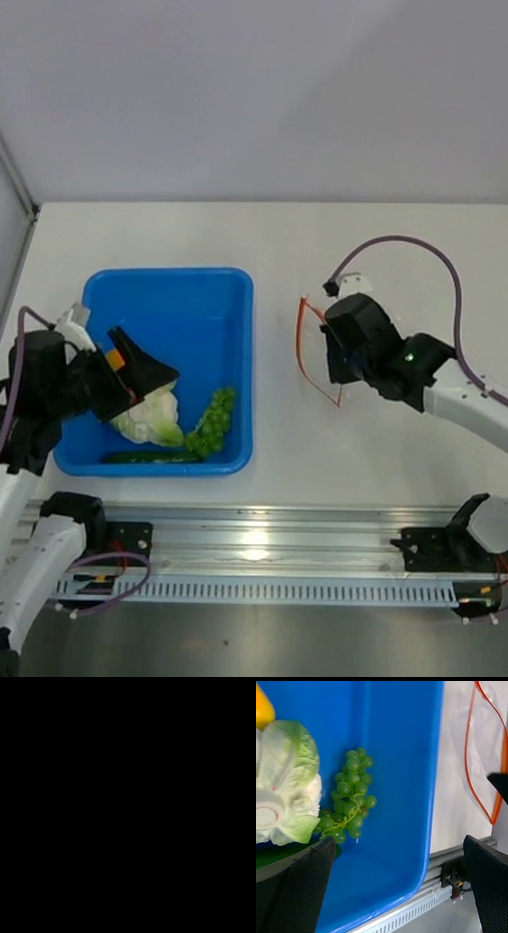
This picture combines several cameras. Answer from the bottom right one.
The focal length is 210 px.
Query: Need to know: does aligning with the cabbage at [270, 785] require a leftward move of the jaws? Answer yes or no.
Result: yes
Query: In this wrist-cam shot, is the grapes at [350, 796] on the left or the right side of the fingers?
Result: left
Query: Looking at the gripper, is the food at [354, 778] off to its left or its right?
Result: left
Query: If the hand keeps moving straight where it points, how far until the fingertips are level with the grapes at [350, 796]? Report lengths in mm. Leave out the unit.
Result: 133
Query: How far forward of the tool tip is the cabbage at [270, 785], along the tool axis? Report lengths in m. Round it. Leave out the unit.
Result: 0.05
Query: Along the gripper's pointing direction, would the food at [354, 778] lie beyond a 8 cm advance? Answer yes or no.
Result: yes
